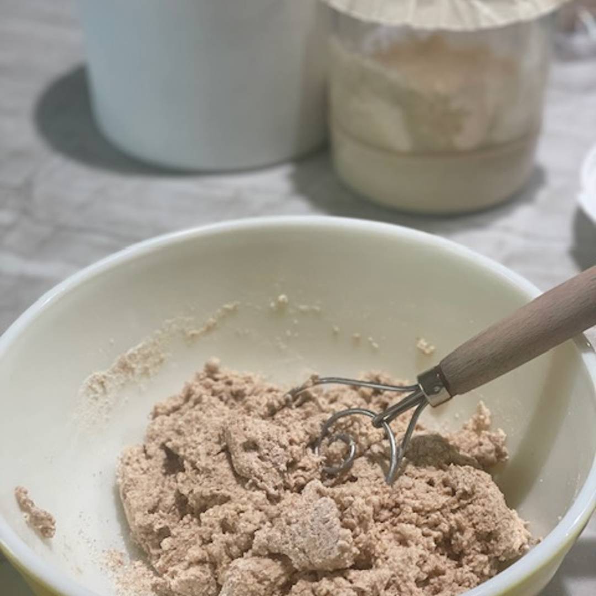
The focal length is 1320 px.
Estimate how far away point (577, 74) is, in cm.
94.5
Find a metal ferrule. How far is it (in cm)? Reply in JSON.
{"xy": [434, 386], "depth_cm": 52.0}
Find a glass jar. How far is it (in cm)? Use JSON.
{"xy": [437, 111], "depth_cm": 73.1}
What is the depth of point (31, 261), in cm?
74.5
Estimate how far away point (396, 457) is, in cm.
52.7
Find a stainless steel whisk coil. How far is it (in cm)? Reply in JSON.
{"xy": [378, 419], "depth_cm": 54.1}
